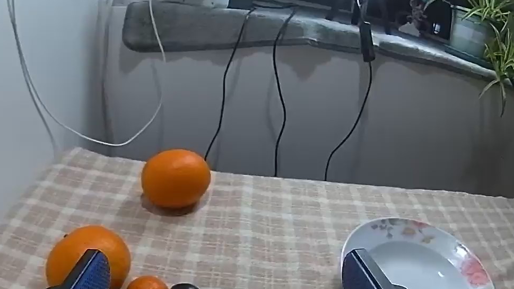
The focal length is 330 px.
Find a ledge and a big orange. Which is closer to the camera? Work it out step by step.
Ledge: at (186, 27), depth ≈ 50.2 cm
Big orange: at (177, 176), depth ≈ 33.5 cm
Compare the depths: 33.5 < 50.2
Answer: big orange
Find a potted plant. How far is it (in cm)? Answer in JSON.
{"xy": [487, 27], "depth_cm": 47.5}
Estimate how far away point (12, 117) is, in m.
0.308
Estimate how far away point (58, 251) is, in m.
0.215
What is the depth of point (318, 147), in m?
0.610
